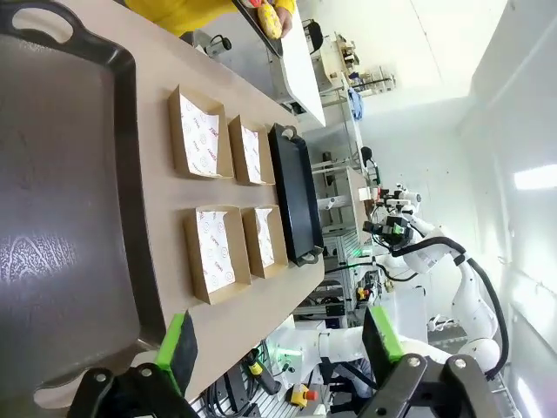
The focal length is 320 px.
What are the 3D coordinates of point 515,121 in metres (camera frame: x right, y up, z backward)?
(2.337, 0.900, -2.386)

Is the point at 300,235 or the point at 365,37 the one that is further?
the point at 365,37

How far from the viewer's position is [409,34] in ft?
12.557

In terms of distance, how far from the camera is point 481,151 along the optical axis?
3509 mm

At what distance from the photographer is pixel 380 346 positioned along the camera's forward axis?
0.108 m

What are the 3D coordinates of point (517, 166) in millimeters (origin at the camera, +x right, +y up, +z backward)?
(2462, 475, -2564)

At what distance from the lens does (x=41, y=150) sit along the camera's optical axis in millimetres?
247

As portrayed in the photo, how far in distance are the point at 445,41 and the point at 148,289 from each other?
4.833 m

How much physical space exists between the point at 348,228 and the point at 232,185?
8.230 feet

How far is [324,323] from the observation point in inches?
95.07

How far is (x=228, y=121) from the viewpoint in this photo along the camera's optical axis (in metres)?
0.630

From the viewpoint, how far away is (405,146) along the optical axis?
435.4 centimetres

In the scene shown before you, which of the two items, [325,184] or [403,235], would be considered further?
[325,184]

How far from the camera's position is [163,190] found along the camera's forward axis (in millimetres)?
421

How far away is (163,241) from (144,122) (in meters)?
0.168

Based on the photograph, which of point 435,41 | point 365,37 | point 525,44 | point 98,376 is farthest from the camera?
point 365,37

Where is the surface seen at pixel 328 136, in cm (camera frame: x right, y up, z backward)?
(70.2, 107.1, -428.9)

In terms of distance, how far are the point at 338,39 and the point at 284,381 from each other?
4555mm

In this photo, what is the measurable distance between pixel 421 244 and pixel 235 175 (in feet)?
1.939

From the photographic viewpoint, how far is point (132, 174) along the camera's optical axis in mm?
345

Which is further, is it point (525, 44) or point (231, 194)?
point (525, 44)

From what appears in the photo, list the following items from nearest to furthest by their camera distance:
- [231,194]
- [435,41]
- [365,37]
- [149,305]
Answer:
[149,305] < [231,194] < [435,41] < [365,37]

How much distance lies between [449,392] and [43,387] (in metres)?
0.313
